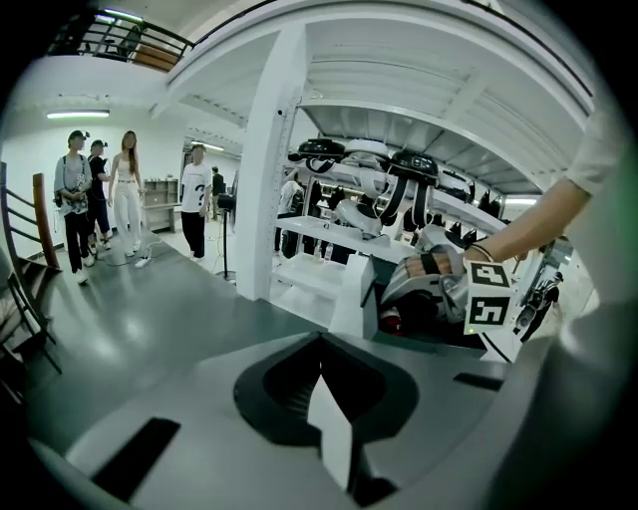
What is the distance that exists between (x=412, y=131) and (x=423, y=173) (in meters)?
0.472

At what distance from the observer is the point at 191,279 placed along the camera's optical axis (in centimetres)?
131.6

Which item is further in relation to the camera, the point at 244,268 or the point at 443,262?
the point at 244,268

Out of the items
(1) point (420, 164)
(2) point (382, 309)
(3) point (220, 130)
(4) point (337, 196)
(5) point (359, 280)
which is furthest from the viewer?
(3) point (220, 130)

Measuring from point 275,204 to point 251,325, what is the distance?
92.3 centimetres

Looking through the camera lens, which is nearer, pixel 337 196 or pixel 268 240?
pixel 268 240

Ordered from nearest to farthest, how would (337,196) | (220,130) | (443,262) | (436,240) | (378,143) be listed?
(443,262) < (378,143) < (436,240) < (337,196) < (220,130)

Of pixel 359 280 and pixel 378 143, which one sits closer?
pixel 359 280

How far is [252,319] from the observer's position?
3.591ft

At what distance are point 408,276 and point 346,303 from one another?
164 mm

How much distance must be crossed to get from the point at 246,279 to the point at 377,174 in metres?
1.201

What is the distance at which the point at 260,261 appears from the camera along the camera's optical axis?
3.725ft

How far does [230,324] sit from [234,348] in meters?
0.216

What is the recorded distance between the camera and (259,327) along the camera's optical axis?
104.3 centimetres

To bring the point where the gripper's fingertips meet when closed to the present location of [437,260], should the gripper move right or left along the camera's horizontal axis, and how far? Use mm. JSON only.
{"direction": "right", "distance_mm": 171}

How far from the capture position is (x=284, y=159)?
33.81 inches

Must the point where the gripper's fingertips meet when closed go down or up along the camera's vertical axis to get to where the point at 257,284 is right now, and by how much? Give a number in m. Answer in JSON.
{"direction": "down", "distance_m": 0.181}

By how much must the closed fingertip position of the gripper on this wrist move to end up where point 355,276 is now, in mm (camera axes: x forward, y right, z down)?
(344, 104, 8)

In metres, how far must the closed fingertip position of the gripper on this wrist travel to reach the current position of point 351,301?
0.242

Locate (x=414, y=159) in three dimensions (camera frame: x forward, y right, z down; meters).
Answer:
(0.621, 0.489, -0.499)

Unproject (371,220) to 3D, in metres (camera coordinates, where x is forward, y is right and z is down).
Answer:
(0.969, 0.352, -0.242)

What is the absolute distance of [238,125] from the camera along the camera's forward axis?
2637mm

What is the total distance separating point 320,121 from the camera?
0.943 metres

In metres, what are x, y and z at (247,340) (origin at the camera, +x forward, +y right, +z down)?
(0.915, -0.497, 0.586)

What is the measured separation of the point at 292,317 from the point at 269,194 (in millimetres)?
980

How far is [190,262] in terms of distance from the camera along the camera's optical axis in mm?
1582

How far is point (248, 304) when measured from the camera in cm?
122.6
